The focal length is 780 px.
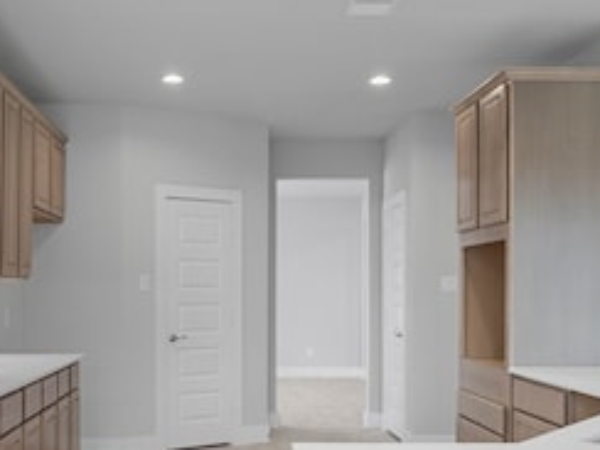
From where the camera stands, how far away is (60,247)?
19.5 ft

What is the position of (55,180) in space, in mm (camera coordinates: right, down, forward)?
(-1782, -306, 5609)

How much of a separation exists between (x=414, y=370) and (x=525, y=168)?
2.77m

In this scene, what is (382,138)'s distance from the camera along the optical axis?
776cm

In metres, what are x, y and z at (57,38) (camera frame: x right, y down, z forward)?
(-1.40, -1.05, 4.55)

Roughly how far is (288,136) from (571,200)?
3736 mm

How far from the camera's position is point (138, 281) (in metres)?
6.05

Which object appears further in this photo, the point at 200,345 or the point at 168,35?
the point at 200,345

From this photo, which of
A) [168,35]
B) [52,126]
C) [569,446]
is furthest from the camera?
[52,126]

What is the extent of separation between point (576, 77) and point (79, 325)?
384cm

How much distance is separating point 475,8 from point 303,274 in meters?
7.87

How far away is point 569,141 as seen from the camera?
4260mm

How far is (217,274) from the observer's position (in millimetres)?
6497

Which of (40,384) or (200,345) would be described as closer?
(40,384)

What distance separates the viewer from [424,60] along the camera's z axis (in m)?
5.20

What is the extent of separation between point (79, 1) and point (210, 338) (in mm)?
3184

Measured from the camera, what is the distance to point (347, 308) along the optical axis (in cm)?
1187

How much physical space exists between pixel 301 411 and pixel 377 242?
6.74ft

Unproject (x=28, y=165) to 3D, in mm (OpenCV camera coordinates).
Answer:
(-1699, -355, 4817)

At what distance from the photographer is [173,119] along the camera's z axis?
6.35 metres

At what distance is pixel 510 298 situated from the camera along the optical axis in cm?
412

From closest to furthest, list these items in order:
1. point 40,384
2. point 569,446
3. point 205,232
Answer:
point 569,446 < point 40,384 < point 205,232

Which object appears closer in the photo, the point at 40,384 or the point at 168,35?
the point at 40,384
